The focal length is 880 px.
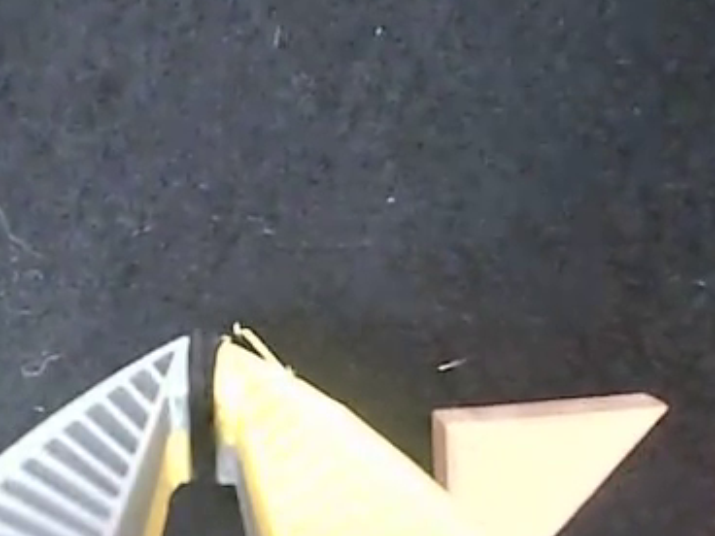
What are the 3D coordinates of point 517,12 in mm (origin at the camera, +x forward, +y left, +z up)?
(133, -23, 38)

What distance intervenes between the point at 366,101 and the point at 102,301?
0.161 ft

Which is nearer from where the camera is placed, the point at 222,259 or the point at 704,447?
the point at 222,259

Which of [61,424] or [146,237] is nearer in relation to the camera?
[61,424]

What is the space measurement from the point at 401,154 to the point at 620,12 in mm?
39

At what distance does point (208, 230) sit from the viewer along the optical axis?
12.9 cm

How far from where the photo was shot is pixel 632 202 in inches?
5.57

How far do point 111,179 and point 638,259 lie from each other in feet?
0.267

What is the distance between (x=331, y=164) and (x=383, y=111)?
1.1 cm

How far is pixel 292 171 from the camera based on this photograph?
0.130 m

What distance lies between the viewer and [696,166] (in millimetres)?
143

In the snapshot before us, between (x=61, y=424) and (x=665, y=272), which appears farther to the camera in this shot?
(x=665, y=272)

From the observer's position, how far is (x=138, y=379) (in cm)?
11.7

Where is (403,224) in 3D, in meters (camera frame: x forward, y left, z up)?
(0.135, -0.007, 0.007)

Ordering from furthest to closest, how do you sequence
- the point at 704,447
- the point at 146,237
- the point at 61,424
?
the point at 704,447 → the point at 146,237 → the point at 61,424

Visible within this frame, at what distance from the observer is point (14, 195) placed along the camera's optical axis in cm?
12.2

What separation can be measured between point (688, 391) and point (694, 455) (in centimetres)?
1.1

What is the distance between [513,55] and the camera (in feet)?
0.440

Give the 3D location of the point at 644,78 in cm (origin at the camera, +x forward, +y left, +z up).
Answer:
(13.9, -4.3, 2.9)

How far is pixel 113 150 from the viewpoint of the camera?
0.124 metres

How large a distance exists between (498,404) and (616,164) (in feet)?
0.135

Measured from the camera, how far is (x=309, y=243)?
13.2 centimetres

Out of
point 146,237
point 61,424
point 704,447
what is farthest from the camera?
point 704,447
